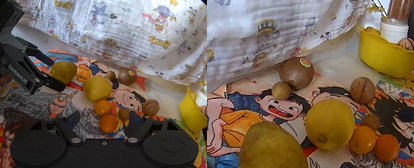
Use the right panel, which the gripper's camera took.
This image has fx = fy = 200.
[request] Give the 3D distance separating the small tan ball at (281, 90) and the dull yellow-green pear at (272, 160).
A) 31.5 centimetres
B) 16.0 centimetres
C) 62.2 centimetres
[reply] B
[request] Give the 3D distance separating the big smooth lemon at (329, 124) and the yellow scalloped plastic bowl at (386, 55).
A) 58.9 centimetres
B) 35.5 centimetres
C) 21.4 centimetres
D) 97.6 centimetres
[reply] B
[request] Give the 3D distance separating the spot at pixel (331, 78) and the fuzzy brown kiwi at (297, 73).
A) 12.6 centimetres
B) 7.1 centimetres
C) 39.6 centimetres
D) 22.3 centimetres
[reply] A
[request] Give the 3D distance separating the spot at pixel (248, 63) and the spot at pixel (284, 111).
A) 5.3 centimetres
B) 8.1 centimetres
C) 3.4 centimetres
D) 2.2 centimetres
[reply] B
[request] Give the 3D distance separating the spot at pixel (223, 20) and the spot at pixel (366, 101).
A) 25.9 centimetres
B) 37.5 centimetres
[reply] A
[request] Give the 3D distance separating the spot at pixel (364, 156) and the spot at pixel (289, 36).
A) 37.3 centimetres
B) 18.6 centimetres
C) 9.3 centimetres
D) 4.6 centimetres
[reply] B
